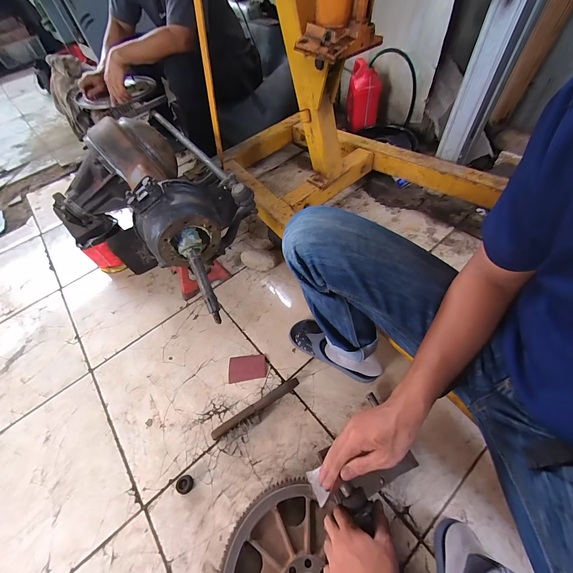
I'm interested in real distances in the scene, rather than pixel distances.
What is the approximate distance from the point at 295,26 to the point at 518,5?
48.8 centimetres

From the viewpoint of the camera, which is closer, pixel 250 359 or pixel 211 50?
pixel 250 359

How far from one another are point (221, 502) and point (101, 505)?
0.268 metres

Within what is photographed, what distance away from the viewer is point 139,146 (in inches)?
28.73

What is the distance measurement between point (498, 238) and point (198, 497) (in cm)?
72.9

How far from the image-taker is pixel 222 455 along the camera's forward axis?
63.0cm

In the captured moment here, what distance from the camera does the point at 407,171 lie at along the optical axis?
941 millimetres

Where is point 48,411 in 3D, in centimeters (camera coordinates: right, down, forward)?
(-64.0, 33.5, 72.4)

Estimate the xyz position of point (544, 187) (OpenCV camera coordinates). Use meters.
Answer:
(0.215, -0.083, 0.224)

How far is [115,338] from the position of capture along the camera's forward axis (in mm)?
841

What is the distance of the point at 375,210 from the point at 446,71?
63.3 cm

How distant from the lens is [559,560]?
10.18 inches

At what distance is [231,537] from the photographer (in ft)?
1.694

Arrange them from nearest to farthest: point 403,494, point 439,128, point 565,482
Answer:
point 565,482 → point 403,494 → point 439,128

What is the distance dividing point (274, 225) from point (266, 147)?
0.494 metres

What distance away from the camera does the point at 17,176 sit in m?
1.439

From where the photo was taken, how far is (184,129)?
144.3cm

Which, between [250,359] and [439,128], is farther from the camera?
[439,128]

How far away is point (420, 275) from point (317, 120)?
615mm

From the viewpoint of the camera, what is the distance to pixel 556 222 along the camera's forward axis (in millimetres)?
222

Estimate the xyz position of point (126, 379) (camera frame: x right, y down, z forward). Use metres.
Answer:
(-0.451, 0.263, 0.759)

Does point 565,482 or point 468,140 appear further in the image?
point 468,140

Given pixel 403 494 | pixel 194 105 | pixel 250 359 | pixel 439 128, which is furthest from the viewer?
pixel 439 128
